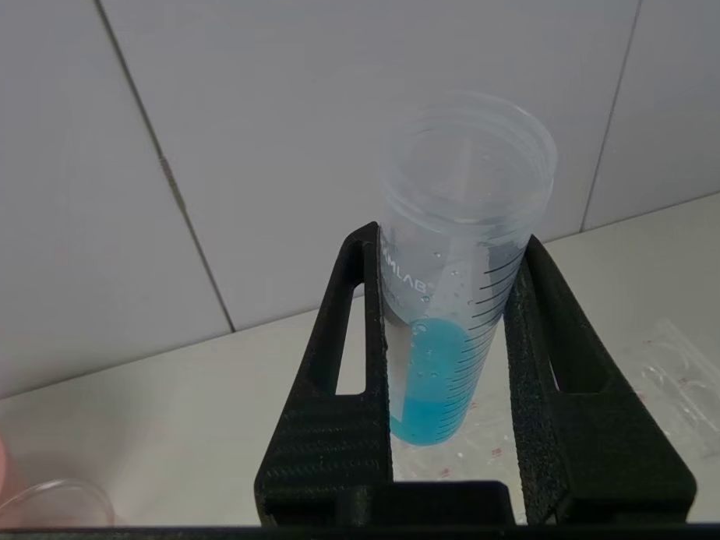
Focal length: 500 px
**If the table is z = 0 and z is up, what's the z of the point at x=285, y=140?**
About 19.5 centimetres

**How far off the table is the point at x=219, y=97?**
About 23.8 centimetres

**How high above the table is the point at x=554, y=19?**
About 25.1 centimetres

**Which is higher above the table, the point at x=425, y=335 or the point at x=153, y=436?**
The point at x=425, y=335

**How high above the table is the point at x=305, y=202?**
About 13.3 centimetres

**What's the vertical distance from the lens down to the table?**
About 39.1 centimetres

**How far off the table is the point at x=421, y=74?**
About 22.7 centimetres

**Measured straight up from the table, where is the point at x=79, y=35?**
About 29.2 centimetres

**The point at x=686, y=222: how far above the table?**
About 0.0 centimetres

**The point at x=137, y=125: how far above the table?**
About 23.0 centimetres

